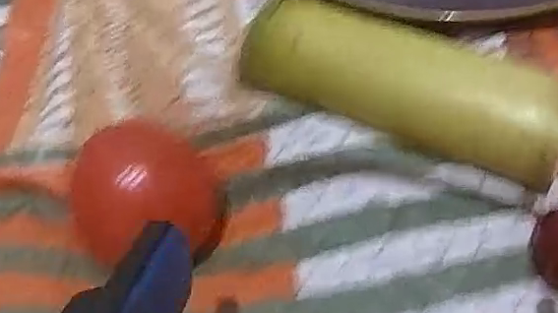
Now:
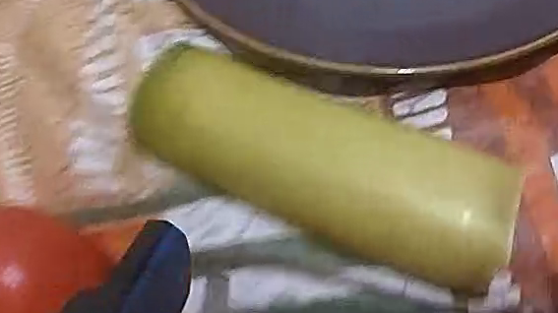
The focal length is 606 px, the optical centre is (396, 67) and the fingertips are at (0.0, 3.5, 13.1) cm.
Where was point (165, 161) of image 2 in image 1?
[268, 90]
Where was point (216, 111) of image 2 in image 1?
[317, 46]
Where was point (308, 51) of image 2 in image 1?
[388, 3]
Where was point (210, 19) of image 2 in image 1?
out of view
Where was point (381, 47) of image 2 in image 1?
out of view
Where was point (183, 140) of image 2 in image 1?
[287, 70]
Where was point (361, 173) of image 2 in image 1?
[447, 88]
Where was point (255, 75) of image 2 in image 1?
[347, 19]
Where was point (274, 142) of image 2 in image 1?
[369, 67]
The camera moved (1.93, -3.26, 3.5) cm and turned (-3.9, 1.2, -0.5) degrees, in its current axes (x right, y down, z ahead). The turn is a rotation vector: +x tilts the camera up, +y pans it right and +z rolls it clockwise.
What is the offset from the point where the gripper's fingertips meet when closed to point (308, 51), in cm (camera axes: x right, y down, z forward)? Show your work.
In image 1: (388, 3)
Lens distortion: small
Corrected for the turn = (388, 3) rotated by (3.9, -1.2, 0.5) degrees = (376, -39)
Parallax in y = -39 − 51 = -90 px
Pixels from centre = -39 − 67 = -106 px
Depth = (focal length × move down − pixels from centre × move ahead) / parallax = (606 × (-3.26) − (-106) × 3.5) / (-90) = (-1975.56 − (-371)) / (-90) = -1604.56 / (-90) = 17.8 cm
Right of the camera = (x − centre x) × depth / focal length = (308 − 396) × 17.8 / 606 = -2.6 cm
Down from the camera = (y − centre y) × depth / focal length = (51 − 67) × 17.8 / 606 = -0.5 cm
Offset = (right, down, depth) − fingertips = (-2.6, -0.5, 17.8) − (0.0, 3.5, 13.1) = (-2.6, -4.0, 4.7) cm
Between the fingers? no
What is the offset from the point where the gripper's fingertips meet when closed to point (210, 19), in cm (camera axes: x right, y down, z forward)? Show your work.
In image 1: out of view, so can't triangulate
Estimated depth ≈ 18.1 cm
Right of the camera ≈ -5.8 cm
Down from the camera ≈ -1.5 cm
Offset = (right, down, depth) − fingertips = (-5.8, -1.5, 18.1) − (0.0, 3.5, 13.1) = (-5.8, -5.0, 5.0) cm
Between the fingers? no
